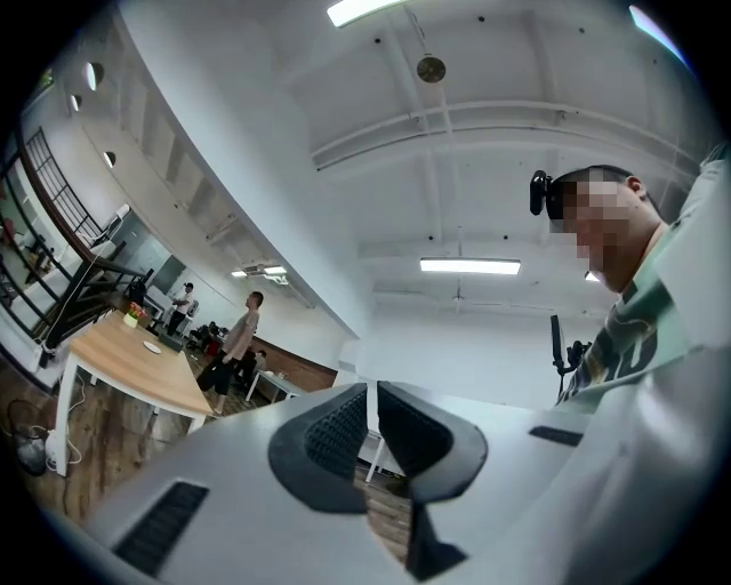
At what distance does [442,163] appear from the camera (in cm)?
159.0

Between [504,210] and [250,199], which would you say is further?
[504,210]

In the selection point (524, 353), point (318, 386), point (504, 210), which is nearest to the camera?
point (504, 210)

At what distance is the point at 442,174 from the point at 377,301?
269.1 centimetres

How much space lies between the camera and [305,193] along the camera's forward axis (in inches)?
75.78

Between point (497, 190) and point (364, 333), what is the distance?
3161 mm

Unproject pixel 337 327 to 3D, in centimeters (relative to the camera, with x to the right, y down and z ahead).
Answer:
(-74.3, 77.2, 403.9)

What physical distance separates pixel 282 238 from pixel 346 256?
1.183 meters

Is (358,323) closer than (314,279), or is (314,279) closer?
(314,279)

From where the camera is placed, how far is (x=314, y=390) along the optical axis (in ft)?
11.161

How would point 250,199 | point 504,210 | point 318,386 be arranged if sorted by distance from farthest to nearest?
point 318,386, point 504,210, point 250,199

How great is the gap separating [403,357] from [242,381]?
3.486 meters

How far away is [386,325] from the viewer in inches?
136.87

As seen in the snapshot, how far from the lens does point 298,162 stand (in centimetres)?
175.4

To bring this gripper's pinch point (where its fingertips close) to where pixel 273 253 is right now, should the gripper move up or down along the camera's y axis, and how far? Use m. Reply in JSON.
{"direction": "up", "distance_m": 0.523}

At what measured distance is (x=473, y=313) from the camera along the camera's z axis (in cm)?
294.2

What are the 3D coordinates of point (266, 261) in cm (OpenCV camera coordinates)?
(-299.8, -100.1, 460.8)

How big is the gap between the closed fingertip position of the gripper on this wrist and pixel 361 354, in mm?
3300

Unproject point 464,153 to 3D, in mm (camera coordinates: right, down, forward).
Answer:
(1025, -1521, 1407)

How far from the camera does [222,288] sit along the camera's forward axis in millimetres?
5374

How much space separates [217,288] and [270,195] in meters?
5.912

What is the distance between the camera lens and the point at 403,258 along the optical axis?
2.734m

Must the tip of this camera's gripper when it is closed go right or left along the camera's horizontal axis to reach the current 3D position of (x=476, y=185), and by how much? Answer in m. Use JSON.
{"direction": "right", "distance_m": 1.254}

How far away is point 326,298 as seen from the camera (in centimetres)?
242.1

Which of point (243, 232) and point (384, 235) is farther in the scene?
point (243, 232)

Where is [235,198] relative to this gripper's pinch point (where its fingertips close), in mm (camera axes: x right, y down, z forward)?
(-1215, -935, 1112)

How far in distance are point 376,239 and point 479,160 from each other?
185.6 cm
